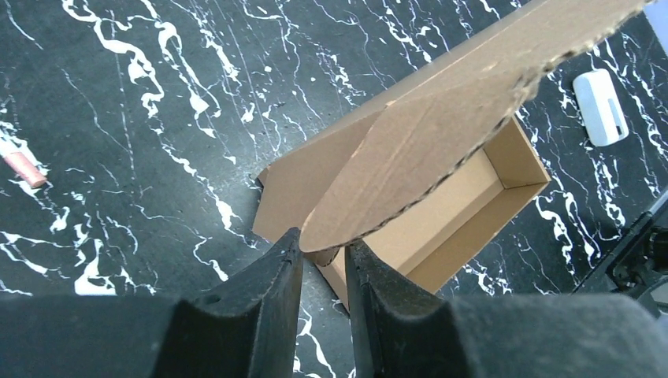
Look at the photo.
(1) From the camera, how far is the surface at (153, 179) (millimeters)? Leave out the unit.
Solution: 313
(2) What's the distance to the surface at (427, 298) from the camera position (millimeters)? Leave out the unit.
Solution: 76
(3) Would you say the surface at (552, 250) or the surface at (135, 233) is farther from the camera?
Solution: surface at (552, 250)
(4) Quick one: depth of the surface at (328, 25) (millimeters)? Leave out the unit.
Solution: 379
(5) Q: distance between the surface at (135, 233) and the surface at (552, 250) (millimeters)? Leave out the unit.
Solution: 496
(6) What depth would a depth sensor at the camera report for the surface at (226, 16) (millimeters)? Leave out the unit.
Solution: 345
